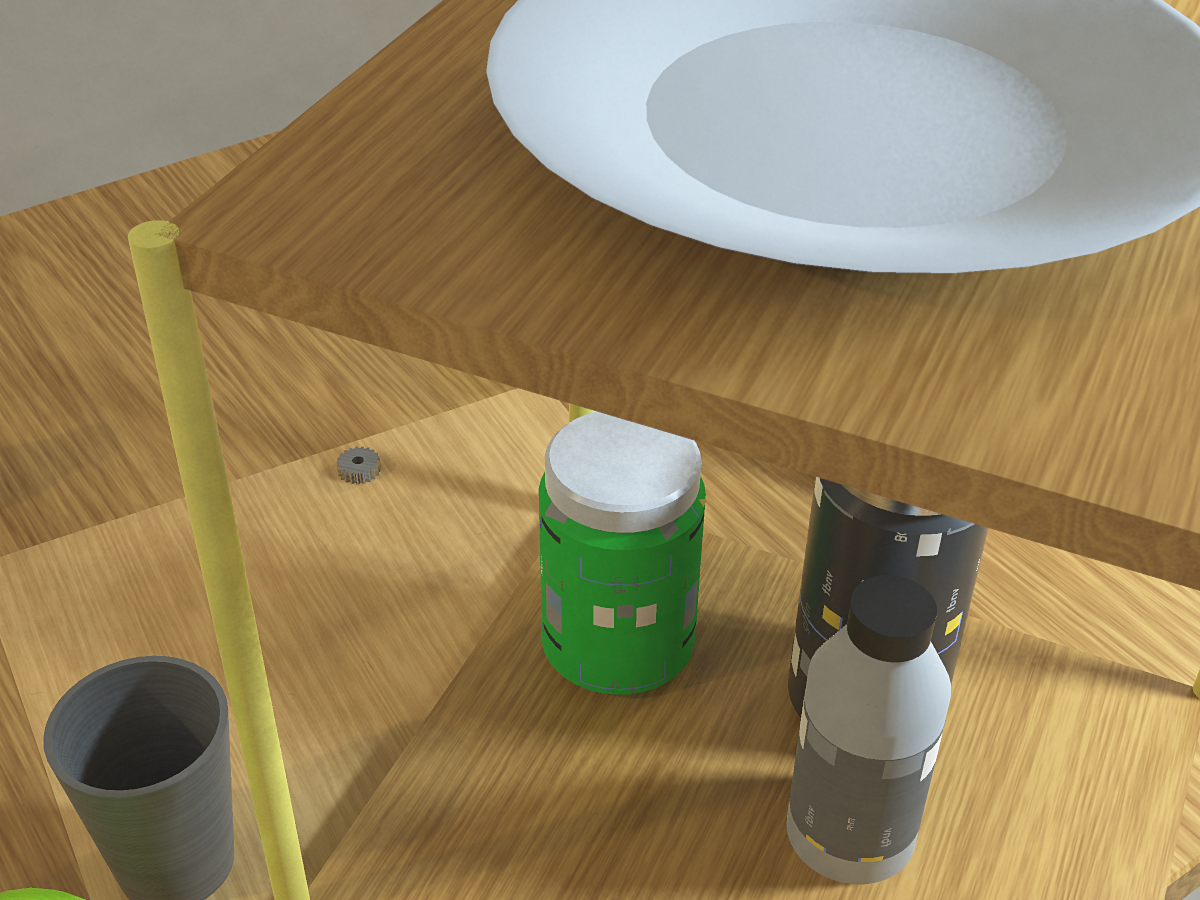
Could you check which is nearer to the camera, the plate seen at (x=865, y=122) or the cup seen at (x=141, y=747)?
The plate.
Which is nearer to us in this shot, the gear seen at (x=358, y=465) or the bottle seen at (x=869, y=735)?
The bottle.
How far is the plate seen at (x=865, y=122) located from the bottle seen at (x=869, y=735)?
Roughly 22.6 centimetres.
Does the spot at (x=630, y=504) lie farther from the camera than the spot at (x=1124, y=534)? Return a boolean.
True
